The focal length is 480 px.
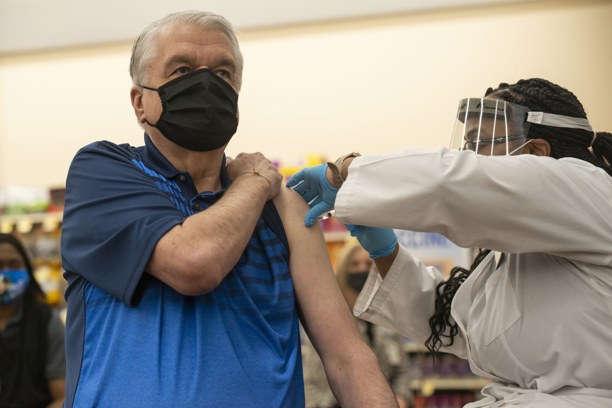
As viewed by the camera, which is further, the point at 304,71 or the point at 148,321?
the point at 304,71

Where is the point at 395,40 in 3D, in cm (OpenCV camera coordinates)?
(91, -167, 486)

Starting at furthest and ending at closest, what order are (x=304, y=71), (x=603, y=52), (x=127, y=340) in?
(x=304, y=71), (x=603, y=52), (x=127, y=340)

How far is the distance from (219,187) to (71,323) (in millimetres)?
565

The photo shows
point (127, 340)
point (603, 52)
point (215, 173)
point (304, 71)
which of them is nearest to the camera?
point (127, 340)

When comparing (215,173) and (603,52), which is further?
(603,52)

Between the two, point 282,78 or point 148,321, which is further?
point 282,78

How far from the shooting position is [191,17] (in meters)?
1.44

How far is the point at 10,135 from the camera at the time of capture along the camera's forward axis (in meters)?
5.67

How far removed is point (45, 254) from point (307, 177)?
404cm

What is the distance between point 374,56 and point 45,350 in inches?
154

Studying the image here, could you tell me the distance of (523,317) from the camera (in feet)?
4.40

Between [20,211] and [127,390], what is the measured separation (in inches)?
177

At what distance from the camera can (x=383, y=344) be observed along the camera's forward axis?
3.24m

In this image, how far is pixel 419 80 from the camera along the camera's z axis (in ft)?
15.9

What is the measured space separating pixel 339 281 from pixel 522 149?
2.04 meters

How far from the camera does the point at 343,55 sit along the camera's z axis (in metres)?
5.03

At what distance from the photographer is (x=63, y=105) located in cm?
552

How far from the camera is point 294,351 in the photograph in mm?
1314

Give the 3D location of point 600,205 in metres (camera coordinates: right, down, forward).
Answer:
(0.77, 0.00, 1.24)

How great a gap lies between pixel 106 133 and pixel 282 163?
223 cm

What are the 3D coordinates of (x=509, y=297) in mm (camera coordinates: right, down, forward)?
(594, 273, 1390)

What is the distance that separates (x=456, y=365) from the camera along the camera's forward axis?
4113 mm
